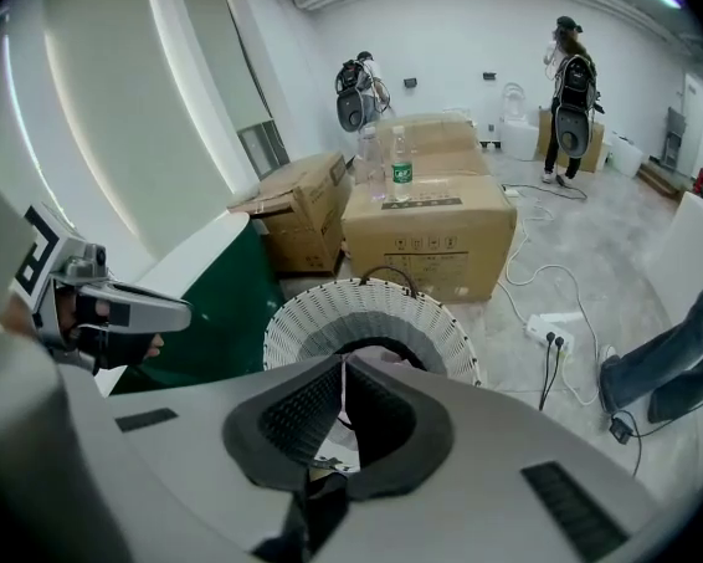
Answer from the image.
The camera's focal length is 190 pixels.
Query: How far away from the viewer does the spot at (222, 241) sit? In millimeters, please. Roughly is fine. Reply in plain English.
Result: Depth: 558 mm.
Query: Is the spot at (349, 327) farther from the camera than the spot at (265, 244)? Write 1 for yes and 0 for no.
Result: 0
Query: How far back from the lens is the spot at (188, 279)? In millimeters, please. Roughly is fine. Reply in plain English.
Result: Depth: 427 mm.
